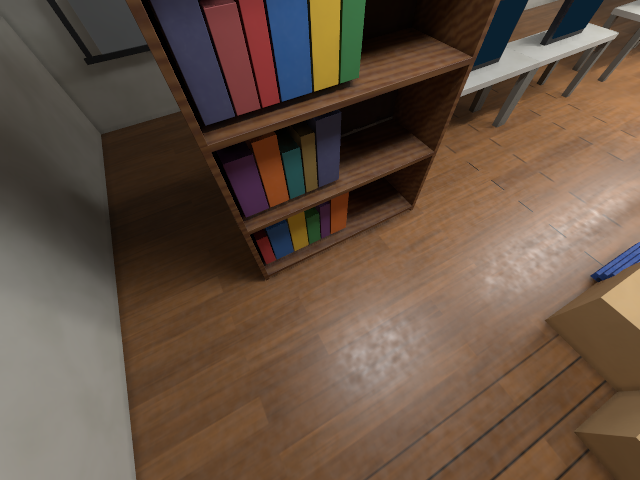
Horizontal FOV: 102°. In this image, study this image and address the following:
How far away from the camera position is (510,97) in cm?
243.8

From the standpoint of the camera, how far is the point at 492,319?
5.309 feet

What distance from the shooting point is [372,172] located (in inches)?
60.66

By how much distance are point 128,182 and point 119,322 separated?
1.383 m

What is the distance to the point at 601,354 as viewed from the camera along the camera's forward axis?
138.1 cm

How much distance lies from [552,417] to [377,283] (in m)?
1.111

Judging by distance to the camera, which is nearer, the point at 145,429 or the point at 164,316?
the point at 145,429

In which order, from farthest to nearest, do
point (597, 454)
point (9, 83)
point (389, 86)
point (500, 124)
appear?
point (500, 124), point (9, 83), point (597, 454), point (389, 86)

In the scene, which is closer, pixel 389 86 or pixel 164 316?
pixel 389 86

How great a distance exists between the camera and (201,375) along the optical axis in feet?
4.918

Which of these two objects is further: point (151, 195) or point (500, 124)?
point (500, 124)

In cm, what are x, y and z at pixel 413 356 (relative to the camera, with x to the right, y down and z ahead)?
(55.0, 68.6, 151.7)

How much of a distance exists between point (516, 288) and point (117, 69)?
392.3 centimetres

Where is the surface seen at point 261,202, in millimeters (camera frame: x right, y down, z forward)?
(-299, -191, 1316)

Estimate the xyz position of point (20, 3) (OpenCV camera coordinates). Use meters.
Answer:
(-2.299, -1.816, 1.979)

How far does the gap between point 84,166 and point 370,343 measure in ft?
8.753

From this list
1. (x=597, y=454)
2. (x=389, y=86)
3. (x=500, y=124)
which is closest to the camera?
(x=389, y=86)

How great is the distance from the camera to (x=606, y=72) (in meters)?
3.021

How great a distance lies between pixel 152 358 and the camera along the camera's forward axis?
1.558m

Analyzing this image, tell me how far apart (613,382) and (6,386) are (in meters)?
2.741

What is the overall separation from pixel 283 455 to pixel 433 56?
2.064 m

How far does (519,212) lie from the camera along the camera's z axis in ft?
6.782

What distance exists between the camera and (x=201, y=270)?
1.875 metres
